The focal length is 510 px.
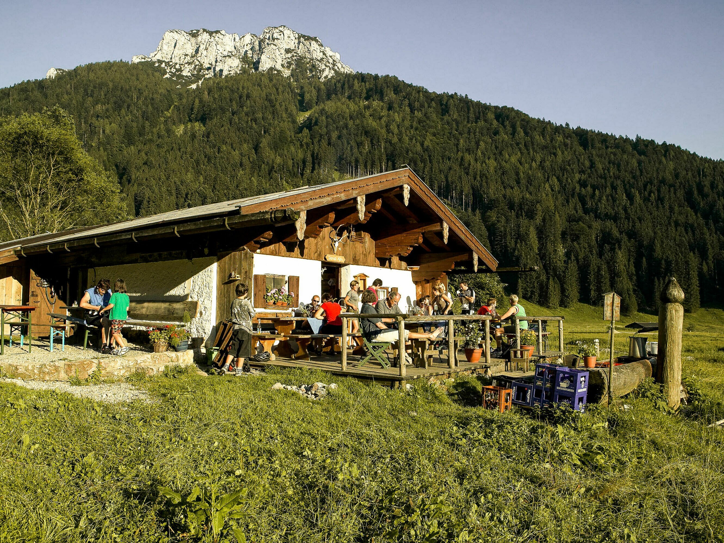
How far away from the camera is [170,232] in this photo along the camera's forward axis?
9.25m

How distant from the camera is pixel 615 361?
9.78m

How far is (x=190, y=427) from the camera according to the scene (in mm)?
4946

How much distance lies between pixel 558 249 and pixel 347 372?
247ft

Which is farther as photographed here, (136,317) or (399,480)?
(136,317)

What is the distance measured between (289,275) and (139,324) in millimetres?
3251

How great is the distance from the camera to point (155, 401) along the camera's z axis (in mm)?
6176

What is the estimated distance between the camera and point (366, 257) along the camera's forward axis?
524 inches

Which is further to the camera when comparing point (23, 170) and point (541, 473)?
point (23, 170)

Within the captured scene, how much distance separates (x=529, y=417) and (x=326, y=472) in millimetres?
3663

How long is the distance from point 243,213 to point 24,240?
39.0ft

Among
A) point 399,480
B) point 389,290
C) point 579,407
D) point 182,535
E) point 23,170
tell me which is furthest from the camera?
point 23,170

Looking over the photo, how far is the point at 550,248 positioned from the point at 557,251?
5.36 feet

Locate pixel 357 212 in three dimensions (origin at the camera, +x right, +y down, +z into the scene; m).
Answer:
(-0.12, -1.37, 11.99)

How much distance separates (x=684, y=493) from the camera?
4.57 metres

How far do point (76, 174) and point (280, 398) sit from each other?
32.0m

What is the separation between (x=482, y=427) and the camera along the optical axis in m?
5.83

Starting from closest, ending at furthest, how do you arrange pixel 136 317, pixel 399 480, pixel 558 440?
pixel 399 480 → pixel 558 440 → pixel 136 317

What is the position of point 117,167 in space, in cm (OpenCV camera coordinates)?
(-3682, -1570, 7646)

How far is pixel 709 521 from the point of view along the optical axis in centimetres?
402

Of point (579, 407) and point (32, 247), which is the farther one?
point (32, 247)

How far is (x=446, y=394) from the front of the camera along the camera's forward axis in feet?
25.8

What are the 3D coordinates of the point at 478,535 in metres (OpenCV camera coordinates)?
(0.78, 1.77, 3.49)
